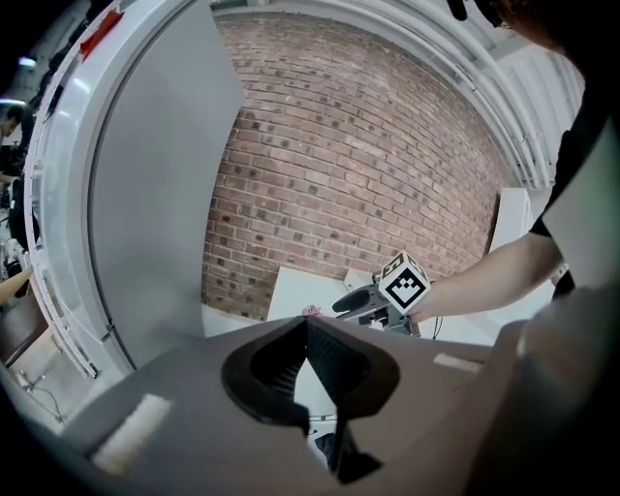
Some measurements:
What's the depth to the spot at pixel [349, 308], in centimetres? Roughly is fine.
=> 33 centimetres
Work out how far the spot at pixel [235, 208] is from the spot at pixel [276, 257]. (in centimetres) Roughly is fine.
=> 31 centimetres
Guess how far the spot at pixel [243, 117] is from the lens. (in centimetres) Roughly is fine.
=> 55 centimetres
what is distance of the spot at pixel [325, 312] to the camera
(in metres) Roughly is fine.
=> 0.48 metres
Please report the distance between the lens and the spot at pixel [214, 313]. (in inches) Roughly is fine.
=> 31 inches
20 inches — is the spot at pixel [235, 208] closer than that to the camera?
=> No
